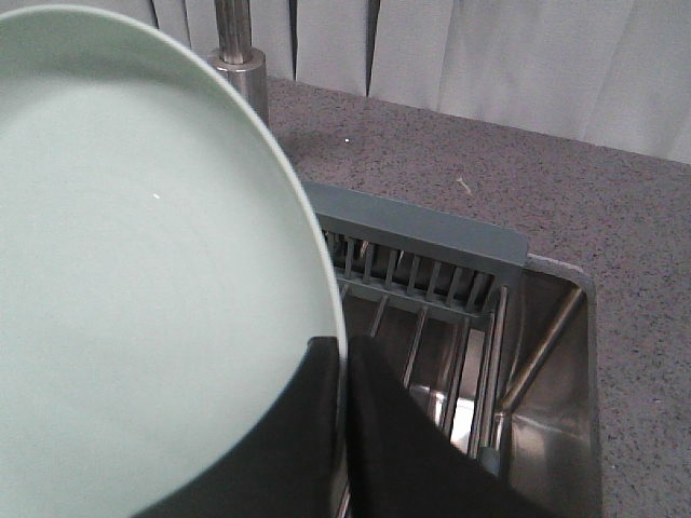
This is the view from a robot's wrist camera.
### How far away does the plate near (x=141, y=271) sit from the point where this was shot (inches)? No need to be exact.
6

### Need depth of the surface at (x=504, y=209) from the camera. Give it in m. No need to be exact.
0.44

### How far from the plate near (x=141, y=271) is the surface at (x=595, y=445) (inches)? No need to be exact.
10

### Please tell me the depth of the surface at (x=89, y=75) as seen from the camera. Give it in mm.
166

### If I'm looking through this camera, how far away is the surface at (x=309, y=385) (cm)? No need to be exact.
9

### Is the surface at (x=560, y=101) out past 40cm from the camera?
yes

